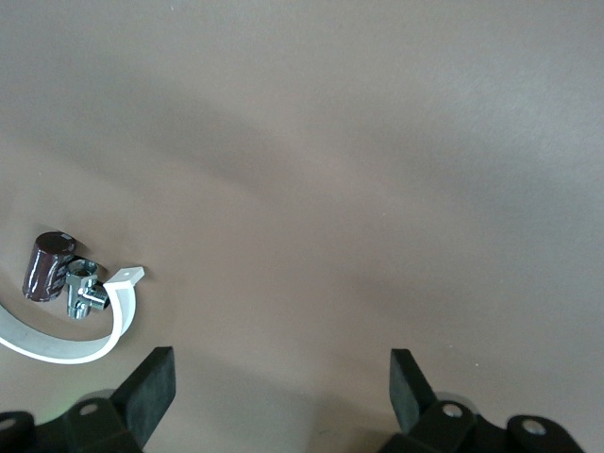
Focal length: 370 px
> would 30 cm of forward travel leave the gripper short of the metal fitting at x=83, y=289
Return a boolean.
false
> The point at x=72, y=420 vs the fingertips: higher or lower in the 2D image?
lower
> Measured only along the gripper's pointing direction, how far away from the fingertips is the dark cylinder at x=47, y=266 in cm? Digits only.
14.3
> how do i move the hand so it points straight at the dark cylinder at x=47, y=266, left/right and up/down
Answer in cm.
left 20.7, up 1.9
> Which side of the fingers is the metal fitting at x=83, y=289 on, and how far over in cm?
left 18.7
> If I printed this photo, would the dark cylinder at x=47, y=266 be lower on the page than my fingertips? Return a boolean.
false
